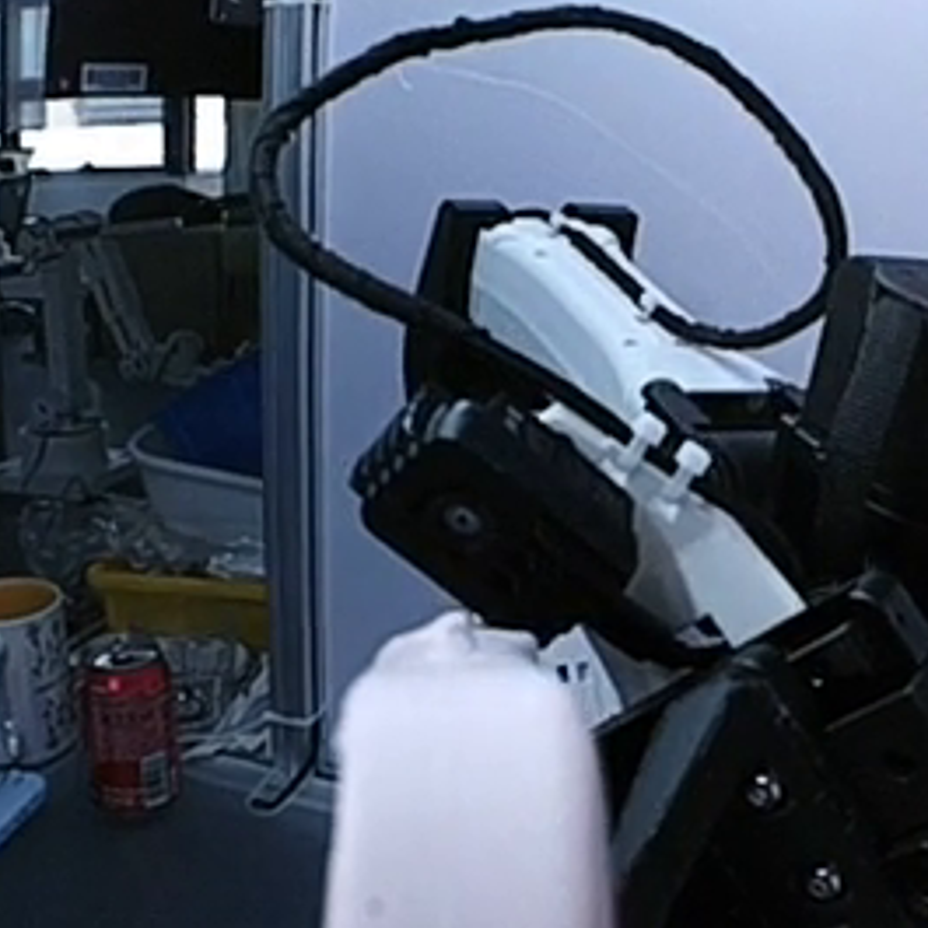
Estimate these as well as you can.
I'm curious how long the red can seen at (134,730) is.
4.7 inches.

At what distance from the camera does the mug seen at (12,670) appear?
31.1 inches.

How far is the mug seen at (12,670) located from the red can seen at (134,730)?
4.5 inches.

